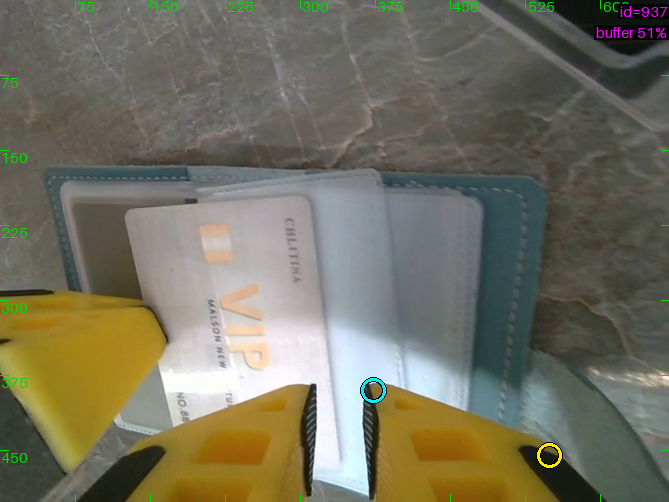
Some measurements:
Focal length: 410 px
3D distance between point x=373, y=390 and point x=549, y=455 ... 3 cm
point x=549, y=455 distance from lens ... 6 cm
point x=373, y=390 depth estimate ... 8 cm
